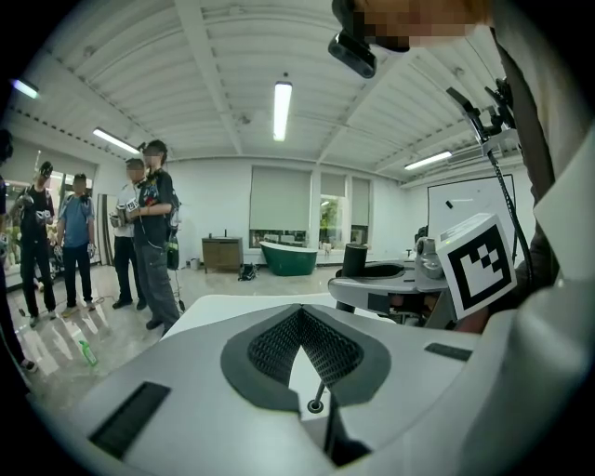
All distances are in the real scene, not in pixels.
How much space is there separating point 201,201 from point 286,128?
265.3cm

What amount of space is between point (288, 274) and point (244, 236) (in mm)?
1521

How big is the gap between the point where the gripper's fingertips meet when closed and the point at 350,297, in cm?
5.2

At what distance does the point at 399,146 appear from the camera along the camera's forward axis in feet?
7.601

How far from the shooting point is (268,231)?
143.68 inches

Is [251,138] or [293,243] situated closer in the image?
[251,138]

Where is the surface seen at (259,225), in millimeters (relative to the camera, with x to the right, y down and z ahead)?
(-1036, -280, 3585)

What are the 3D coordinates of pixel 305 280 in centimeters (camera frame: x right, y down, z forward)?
(11.7, 90.3, 280.1)

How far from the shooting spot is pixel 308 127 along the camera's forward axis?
2323mm

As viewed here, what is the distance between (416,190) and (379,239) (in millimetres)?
2201

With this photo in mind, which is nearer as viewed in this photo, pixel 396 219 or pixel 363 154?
pixel 363 154

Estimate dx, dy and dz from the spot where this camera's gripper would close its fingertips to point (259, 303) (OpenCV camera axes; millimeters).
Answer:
(-255, 366, 700)

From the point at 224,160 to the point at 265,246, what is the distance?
2513mm

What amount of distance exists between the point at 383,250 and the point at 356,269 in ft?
15.844

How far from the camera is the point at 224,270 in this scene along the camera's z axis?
2.978 meters

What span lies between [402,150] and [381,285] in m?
3.980

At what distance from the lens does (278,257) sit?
2.837m

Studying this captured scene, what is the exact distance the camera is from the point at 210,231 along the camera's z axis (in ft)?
10.593

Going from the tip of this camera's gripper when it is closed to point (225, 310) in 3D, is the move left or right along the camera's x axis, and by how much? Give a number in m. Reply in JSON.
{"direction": "left", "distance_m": 0.430}

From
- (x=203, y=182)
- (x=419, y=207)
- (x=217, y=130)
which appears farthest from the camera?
(x=419, y=207)

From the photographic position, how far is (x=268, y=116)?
1754mm

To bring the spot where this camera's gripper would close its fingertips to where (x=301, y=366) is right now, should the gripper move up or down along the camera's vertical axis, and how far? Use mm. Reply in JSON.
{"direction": "down", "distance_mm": 428}

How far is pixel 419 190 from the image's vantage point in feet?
12.234

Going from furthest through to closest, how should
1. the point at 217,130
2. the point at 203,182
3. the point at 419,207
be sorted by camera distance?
the point at 419,207
the point at 203,182
the point at 217,130

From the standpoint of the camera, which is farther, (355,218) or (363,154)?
(355,218)

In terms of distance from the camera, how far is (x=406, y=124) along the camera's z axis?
174.7 cm

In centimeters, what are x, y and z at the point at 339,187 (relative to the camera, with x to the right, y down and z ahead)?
(116.5, -142.2, 389.7)
